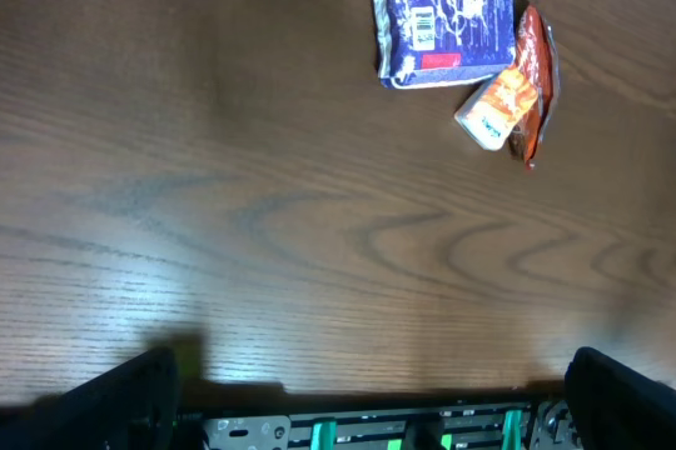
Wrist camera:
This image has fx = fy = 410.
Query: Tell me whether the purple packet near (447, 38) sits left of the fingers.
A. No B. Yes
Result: A.
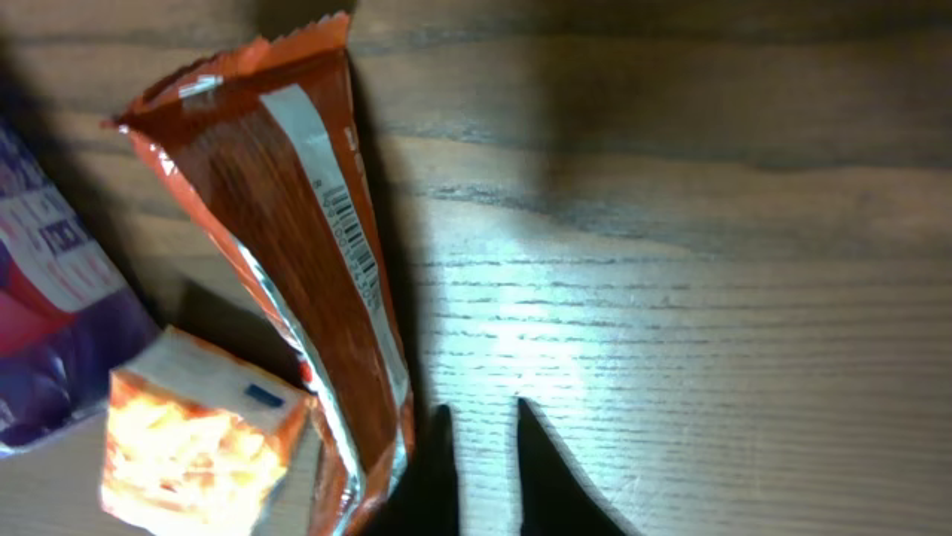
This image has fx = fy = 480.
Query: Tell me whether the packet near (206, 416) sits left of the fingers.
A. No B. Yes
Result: B.
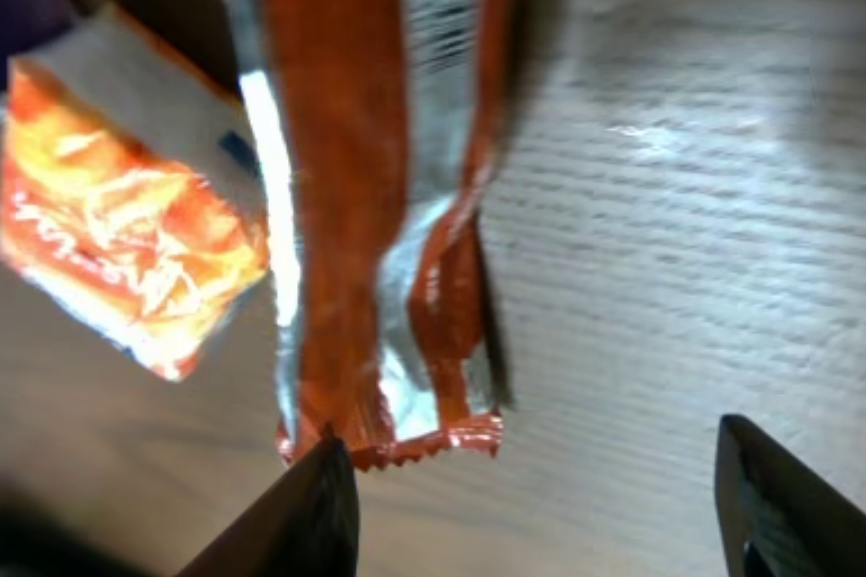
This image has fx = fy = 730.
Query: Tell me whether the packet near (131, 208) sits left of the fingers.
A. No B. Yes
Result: B.
